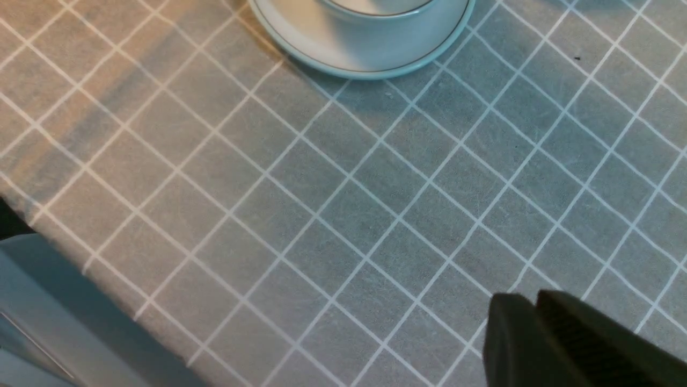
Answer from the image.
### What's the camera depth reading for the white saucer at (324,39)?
36.5 cm

